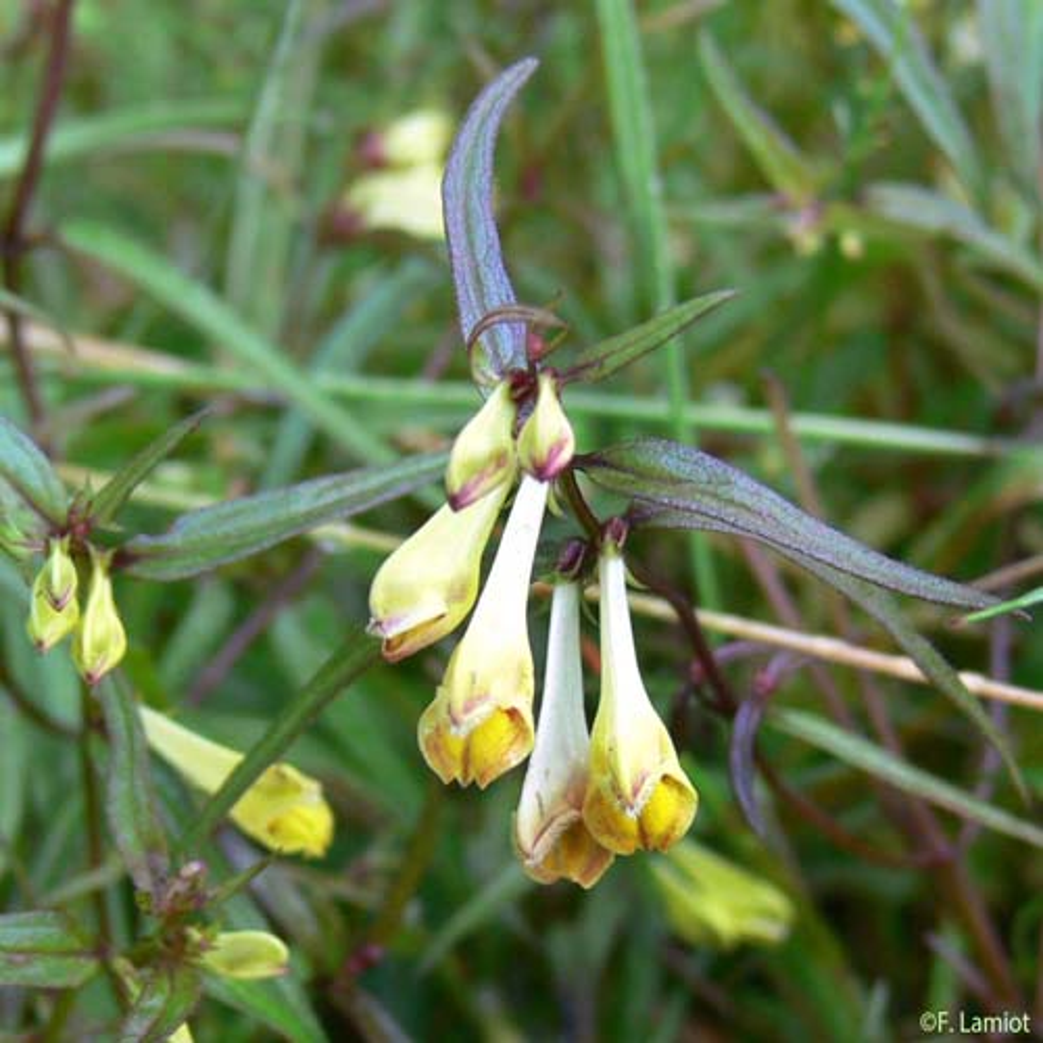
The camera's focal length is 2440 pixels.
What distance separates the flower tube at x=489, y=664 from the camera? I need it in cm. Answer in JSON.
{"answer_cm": 11}

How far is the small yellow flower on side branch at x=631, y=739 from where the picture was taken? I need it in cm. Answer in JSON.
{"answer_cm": 11}

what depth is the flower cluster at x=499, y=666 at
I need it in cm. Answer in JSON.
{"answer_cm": 11}

